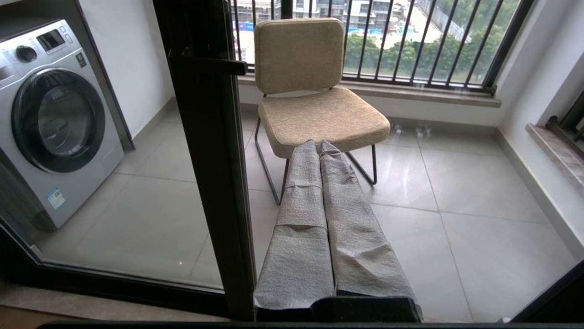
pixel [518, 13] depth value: 174 cm
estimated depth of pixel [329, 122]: 151 cm
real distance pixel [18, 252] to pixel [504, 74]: 270 cm
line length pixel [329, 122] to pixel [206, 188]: 99 cm
